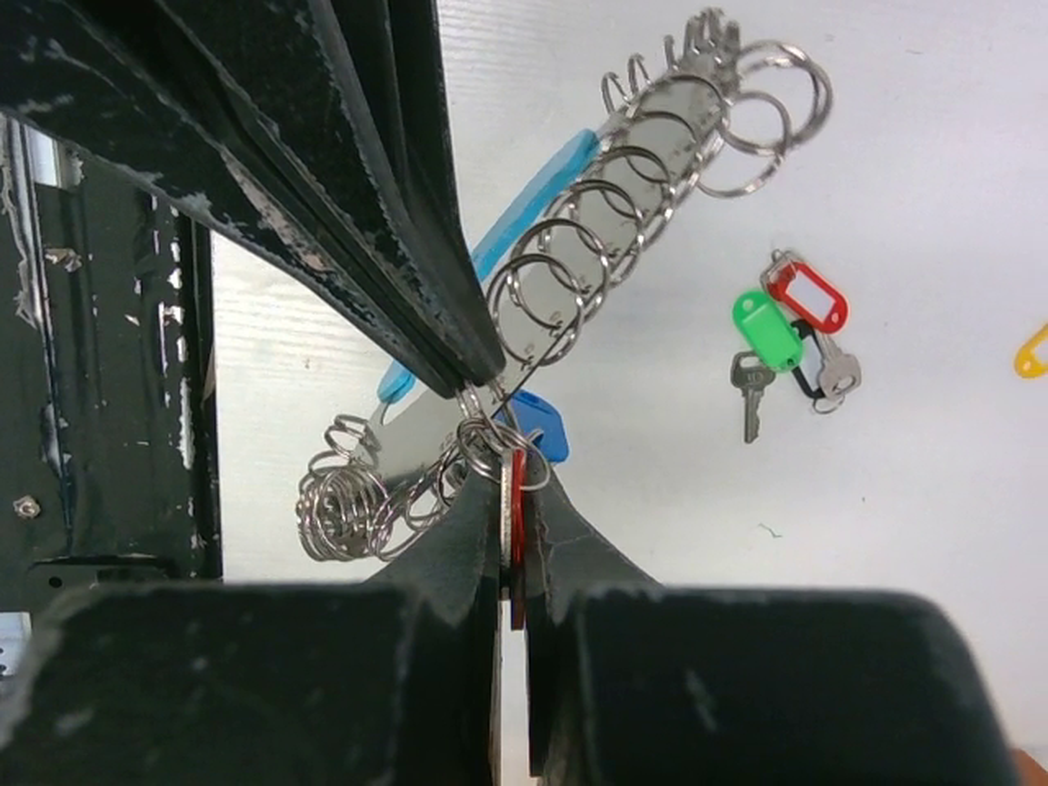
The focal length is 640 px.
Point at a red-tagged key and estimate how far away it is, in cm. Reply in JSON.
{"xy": [798, 287], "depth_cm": 32.6}
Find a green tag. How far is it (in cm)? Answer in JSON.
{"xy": [765, 328], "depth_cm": 33.2}
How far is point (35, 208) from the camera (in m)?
0.28
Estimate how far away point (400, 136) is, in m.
0.10
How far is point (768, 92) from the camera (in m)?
0.30
